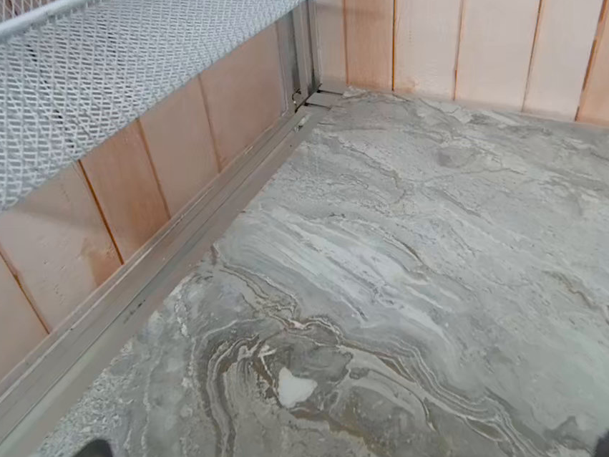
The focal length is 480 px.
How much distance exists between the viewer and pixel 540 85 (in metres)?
0.422

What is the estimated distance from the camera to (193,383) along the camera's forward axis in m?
0.259

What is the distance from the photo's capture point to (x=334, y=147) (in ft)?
1.316

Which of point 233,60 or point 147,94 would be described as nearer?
point 147,94

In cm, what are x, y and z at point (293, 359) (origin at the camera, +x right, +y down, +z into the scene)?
(-0.4, 6.3, 26.1)

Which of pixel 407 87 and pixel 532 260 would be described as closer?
pixel 532 260

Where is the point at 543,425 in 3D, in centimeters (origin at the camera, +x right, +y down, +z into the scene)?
(11.1, 8.4, 21.9)

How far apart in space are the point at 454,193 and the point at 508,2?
18.4 centimetres

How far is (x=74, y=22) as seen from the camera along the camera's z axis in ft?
0.511

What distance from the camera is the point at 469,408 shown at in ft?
0.754

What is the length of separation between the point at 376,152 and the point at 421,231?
0.307ft

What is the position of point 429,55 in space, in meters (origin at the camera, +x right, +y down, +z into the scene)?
(0.125, -0.161, 0.456)

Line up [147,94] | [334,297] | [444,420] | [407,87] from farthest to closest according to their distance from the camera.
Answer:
[407,87] > [334,297] > [444,420] > [147,94]

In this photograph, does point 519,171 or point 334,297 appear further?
point 519,171

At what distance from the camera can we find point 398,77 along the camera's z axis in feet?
1.590

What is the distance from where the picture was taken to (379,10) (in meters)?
0.455

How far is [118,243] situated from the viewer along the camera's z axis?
1.248 ft

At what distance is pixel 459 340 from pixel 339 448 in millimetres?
82

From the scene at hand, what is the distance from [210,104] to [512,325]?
298 mm

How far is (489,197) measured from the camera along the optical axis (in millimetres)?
335

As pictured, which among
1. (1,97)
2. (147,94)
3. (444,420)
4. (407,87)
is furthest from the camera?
(407,87)

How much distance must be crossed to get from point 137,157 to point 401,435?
0.267m

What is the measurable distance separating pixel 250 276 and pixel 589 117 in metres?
0.344
